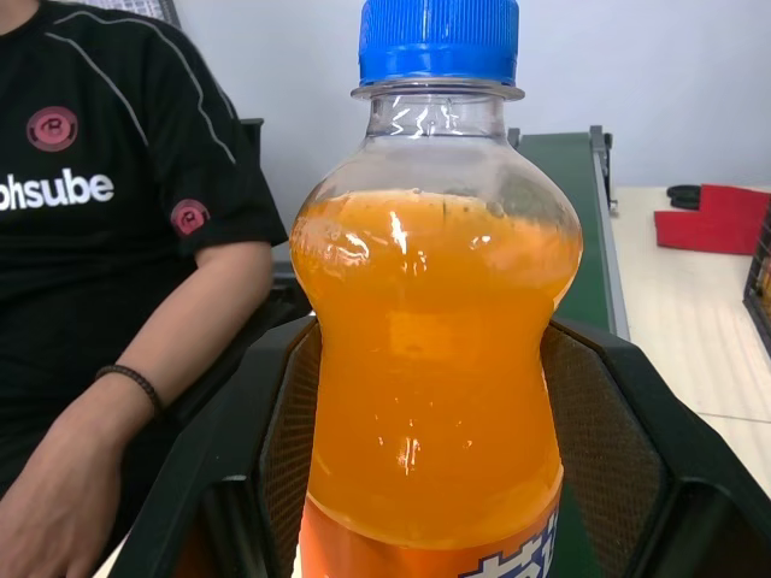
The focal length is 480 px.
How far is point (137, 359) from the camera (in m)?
0.450
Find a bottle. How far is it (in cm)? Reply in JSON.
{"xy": [437, 247], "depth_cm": 8.4}
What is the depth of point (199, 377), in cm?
48.4
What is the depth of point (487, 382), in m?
0.092
